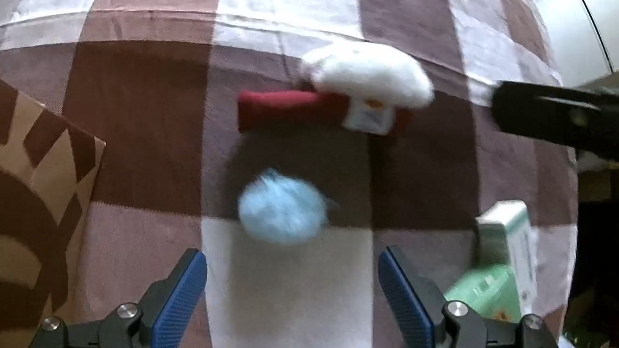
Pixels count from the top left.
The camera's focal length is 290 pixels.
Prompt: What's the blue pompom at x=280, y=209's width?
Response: 4.5 cm

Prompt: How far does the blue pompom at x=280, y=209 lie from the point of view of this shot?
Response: 13.8 cm

